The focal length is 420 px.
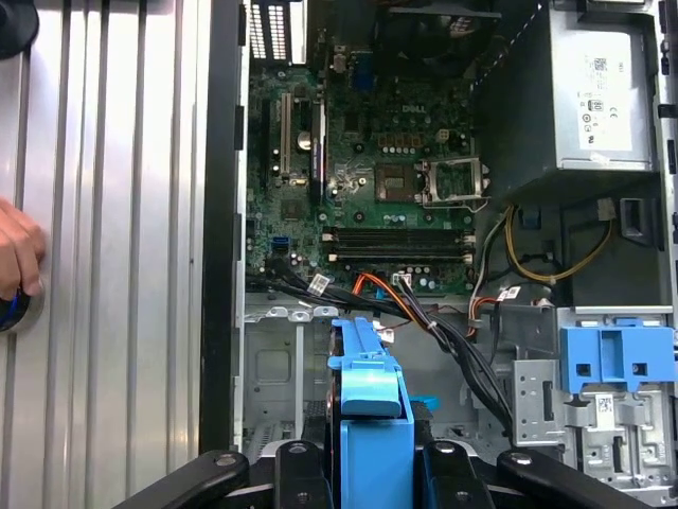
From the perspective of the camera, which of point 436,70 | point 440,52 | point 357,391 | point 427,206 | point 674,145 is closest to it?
point 357,391

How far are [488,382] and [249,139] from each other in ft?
1.077

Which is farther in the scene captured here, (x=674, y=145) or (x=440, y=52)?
(x=440, y=52)

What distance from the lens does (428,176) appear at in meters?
0.448

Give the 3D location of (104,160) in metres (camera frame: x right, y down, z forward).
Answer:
(-0.248, -0.106, 0.446)

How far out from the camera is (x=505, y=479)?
10.6cm

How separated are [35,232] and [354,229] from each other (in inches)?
12.68

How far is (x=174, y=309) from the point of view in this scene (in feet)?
1.438

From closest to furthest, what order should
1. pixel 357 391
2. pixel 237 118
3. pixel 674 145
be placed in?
pixel 357 391 < pixel 237 118 < pixel 674 145

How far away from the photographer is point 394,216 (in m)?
0.440

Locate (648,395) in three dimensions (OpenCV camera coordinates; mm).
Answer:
(227, 98, 302)

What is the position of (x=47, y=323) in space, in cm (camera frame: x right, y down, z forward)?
(-29.7, 6.6, 42.7)

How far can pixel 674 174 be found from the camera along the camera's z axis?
1.028 ft

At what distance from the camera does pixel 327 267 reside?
433 mm

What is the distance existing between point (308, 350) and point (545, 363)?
0.224m

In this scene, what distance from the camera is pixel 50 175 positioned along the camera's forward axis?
44.0cm

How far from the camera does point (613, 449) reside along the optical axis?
300 mm

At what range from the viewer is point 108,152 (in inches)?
17.61

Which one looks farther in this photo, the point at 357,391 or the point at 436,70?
the point at 436,70

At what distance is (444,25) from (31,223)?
433mm

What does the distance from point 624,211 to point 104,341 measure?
0.490 m

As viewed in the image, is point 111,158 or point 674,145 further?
point 111,158

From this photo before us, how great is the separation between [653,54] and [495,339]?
0.259 m
